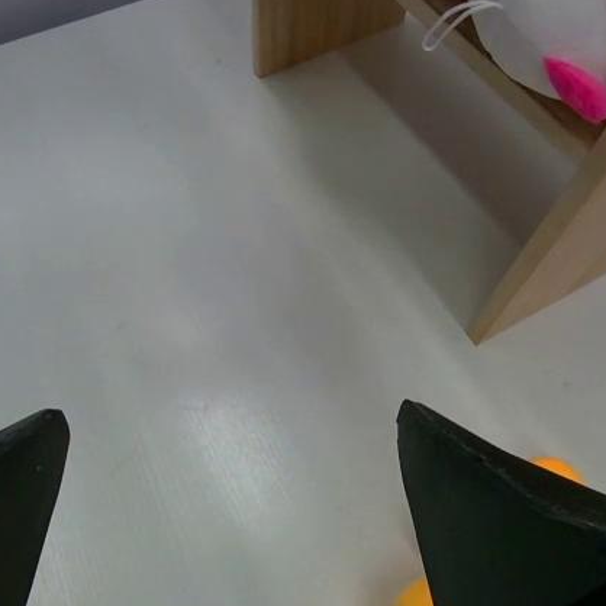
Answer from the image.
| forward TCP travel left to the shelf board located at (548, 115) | 22 cm |
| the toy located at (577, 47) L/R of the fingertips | right |
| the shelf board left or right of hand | right |
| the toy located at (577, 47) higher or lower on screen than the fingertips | higher |
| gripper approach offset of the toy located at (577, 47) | 20 cm |
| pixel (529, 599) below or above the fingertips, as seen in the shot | below |
